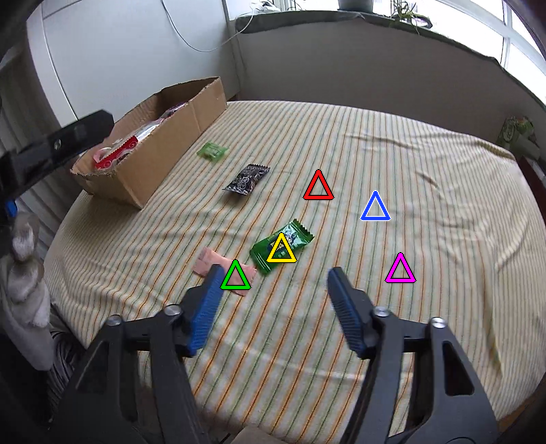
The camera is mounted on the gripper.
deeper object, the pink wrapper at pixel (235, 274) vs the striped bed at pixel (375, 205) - the striped bed
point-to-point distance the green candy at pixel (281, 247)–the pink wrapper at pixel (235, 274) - 0.040 m
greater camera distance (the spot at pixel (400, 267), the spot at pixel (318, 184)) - the spot at pixel (318, 184)
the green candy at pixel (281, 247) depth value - 0.158 m
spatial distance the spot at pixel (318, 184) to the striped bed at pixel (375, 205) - 0.059 m
